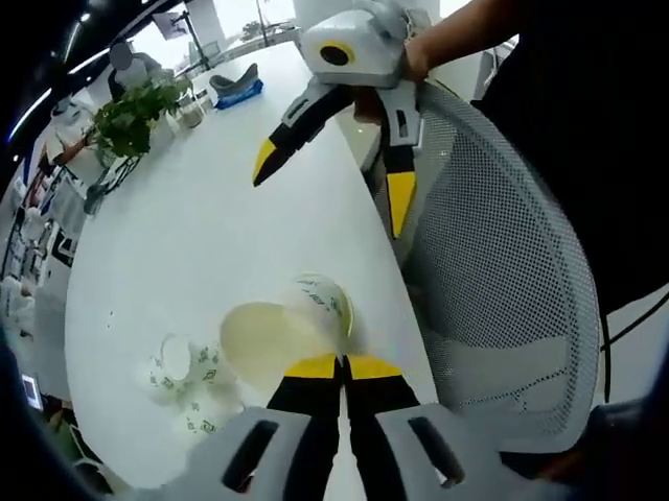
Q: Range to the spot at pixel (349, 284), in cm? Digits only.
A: 27.0
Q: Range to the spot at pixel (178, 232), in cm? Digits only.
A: 34.3
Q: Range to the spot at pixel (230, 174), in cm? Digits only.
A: 38.9
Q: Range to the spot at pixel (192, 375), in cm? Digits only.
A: 16.4
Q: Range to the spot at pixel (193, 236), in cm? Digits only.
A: 33.3
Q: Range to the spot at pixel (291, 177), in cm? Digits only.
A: 35.9
